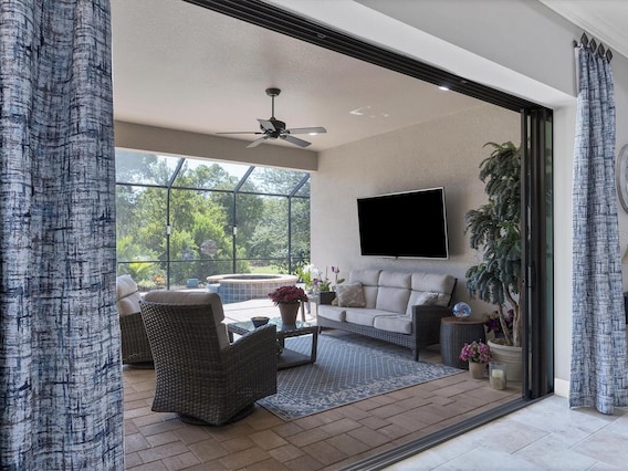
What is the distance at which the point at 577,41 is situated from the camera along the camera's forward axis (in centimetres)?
326

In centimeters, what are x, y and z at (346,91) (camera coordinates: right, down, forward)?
(34, -153, 465)

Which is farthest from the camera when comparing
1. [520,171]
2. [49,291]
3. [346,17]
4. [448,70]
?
[520,171]

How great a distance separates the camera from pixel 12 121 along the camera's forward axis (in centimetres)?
113

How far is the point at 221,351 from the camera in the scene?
296cm

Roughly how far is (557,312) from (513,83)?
1.81 meters

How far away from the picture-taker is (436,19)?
2.33 meters

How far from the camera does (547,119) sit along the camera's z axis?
11.5 ft

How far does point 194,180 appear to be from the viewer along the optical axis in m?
10.1

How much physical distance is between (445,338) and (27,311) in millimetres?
4177

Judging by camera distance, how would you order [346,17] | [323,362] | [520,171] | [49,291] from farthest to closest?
[323,362] > [520,171] > [346,17] > [49,291]

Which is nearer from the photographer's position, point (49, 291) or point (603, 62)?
point (49, 291)

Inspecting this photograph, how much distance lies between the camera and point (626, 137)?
148 inches

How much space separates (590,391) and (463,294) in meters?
2.09

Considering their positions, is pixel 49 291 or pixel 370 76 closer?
pixel 49 291

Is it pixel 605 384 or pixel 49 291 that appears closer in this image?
pixel 49 291

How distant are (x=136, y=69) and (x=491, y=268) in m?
3.82

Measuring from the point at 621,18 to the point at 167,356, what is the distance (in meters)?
4.09

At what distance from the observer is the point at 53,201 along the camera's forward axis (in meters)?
1.28

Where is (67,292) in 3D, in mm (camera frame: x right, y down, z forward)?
(-716, 166, 1259)

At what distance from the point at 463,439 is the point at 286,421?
119cm

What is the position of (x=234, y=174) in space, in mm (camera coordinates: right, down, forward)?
(-1858, -1440, 10229)

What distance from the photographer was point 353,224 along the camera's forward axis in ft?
23.0
